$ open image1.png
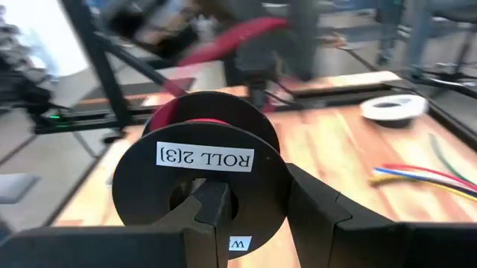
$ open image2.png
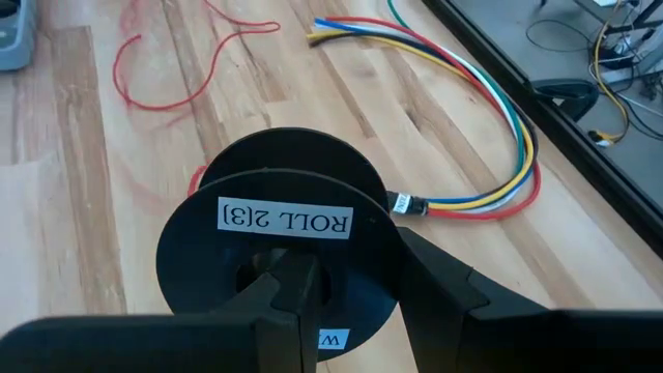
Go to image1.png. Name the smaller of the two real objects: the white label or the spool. The white label.
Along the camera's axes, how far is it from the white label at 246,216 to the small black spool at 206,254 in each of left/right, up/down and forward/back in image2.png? Left by 1.2 cm, down by 1.1 cm, forward by 0.3 cm.
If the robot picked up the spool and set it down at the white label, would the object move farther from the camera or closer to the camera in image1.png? Closer.
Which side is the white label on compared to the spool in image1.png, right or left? Left.
